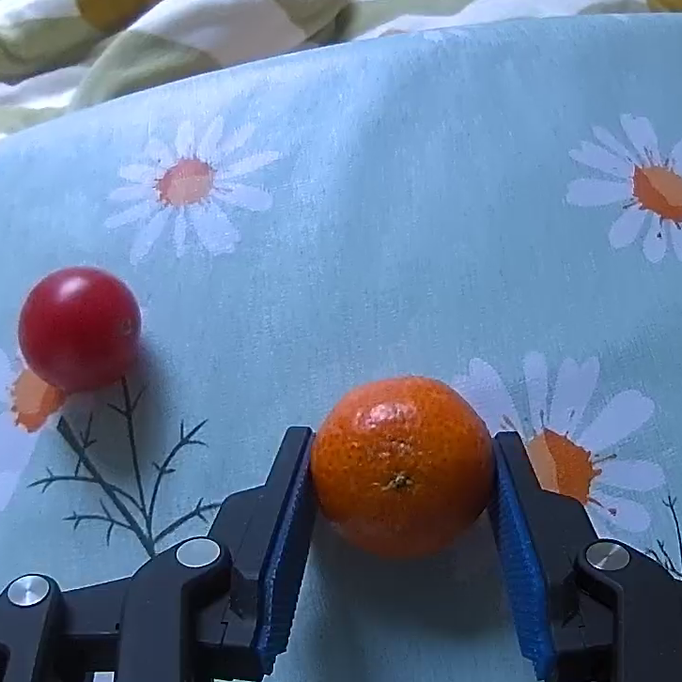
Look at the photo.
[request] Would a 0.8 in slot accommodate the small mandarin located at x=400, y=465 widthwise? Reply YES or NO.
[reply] NO
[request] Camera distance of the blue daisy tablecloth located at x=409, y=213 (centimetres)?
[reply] 16.0 cm
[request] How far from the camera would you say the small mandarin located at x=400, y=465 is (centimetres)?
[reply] 10.2 cm
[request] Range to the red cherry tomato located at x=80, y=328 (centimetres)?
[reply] 11.8 cm
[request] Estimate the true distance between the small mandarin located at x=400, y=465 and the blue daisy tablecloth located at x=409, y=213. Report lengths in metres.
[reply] 0.080 m
